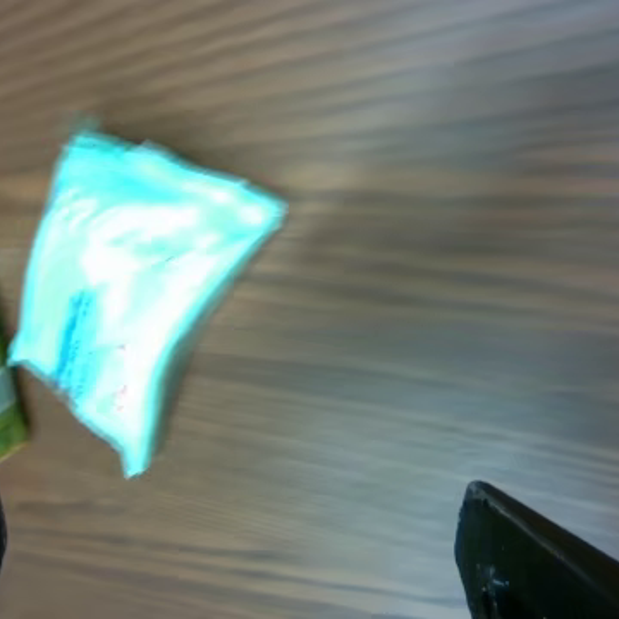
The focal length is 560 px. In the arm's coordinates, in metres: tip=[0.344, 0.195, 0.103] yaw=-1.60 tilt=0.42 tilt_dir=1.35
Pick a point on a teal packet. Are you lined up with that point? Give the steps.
Teal packet: pixel (155, 226)
Going straight down, the gripper lands at: (361, 308)
Offset right in the picture ≈ -0.065 m
Offset up in the picture ≈ 0.027 m
Picture right, in the arm's axes = (cos(yaw), sin(yaw)) = (cos(-1.60), sin(-1.60)) = (-0.029, -1.000)
Picture up, in the arm's axes = (-sin(yaw), cos(yaw)) = (1.000, -0.029)
Move = offset right * picture right + offset up * picture up = -0.065 * (-0.029, -1.000) + 0.027 * (1.000, -0.029) = (0.029, 0.064) m
New position = tip + move = (0.344, 0.195) + (0.029, 0.064) = (0.373, 0.259) m
Distance to move = sqrt(0.029^2 + 0.064^2) = 0.070 m
Lined up (within 0.02 m)? 0.070 >= 0.02, so no
